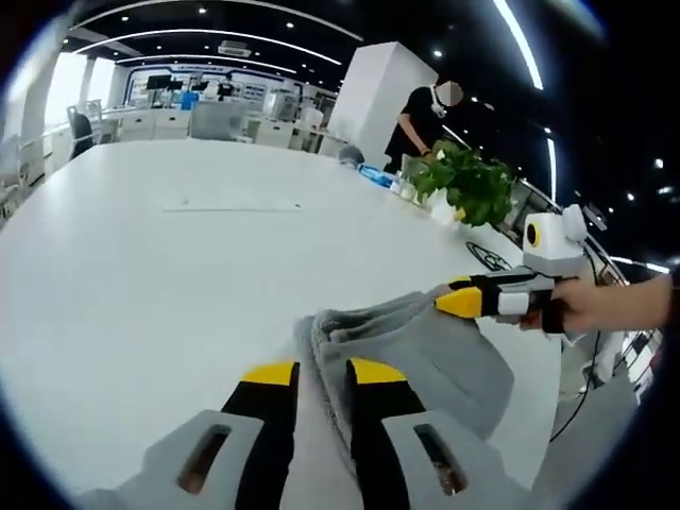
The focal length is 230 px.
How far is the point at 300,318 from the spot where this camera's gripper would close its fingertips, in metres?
0.09

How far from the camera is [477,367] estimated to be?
159 millimetres

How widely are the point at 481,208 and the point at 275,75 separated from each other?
253.54 inches

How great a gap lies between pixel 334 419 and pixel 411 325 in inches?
3.96

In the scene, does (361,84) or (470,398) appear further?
(361,84)

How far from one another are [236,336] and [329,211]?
0.32 meters

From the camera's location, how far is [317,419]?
4.98 inches

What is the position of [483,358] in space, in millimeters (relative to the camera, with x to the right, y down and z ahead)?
(147, 96, 165)

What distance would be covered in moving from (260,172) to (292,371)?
1.701 ft

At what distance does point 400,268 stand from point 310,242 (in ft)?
0.47

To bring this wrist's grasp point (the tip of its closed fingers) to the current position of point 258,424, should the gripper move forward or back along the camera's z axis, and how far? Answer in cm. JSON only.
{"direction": "back", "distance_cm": 7.2}

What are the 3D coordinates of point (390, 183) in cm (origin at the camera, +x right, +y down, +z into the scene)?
(22.8, -29.5, 82.7)

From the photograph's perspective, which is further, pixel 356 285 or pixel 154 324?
pixel 356 285

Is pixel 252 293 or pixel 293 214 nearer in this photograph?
pixel 252 293

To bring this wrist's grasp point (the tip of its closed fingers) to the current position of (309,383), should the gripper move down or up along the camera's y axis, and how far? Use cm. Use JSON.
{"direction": "down", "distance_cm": 4.2}

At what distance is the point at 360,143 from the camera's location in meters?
2.88

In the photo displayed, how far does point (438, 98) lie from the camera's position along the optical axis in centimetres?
119.5

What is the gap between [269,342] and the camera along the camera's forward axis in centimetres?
17.1

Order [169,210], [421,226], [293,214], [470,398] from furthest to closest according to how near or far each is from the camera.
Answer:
[421,226] → [293,214] → [169,210] → [470,398]

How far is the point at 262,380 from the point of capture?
8.0 cm

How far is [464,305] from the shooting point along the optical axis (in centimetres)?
18.6

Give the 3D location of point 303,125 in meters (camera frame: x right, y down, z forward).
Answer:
(-0.376, -1.727, 2.552)

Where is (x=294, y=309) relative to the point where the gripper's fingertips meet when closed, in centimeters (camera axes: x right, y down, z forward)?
(-3.3, -0.2, 8.6)

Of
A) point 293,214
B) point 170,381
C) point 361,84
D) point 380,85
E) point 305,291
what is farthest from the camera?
point 361,84

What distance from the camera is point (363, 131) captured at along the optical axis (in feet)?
9.14

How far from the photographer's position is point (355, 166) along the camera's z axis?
0.94 metres

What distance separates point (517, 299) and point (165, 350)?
11.63 inches
